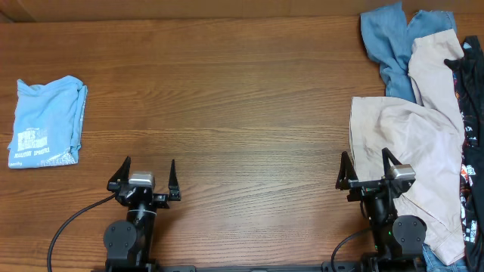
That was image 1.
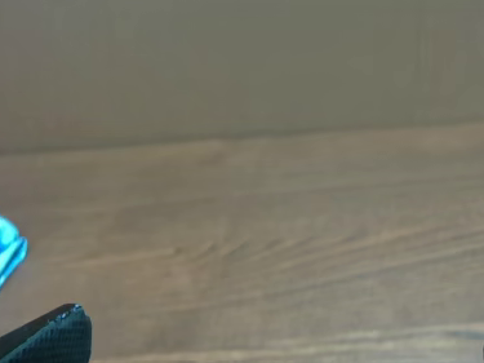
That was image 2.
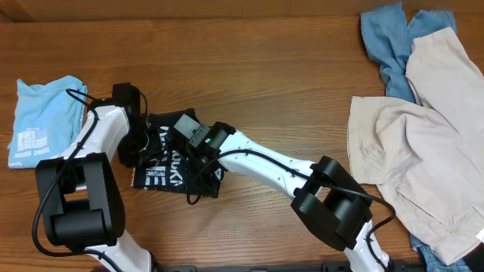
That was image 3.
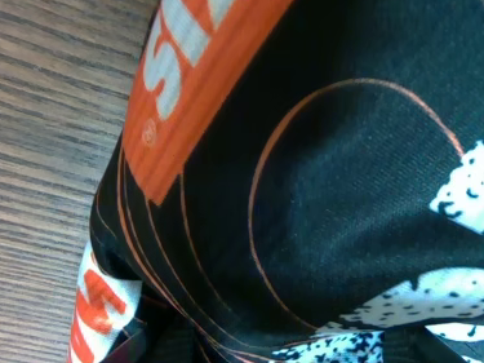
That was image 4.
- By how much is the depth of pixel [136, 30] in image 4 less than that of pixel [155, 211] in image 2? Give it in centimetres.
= 39
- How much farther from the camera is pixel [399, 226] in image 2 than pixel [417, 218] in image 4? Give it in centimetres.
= 34
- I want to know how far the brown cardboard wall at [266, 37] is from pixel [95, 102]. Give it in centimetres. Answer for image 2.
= 26
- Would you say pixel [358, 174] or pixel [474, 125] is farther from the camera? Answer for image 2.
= pixel [474, 125]
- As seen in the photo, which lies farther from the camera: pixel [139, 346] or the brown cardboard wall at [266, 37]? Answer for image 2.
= brown cardboard wall at [266, 37]
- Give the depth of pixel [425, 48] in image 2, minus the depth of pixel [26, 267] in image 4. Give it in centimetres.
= 43
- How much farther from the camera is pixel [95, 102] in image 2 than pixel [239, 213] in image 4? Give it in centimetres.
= 55
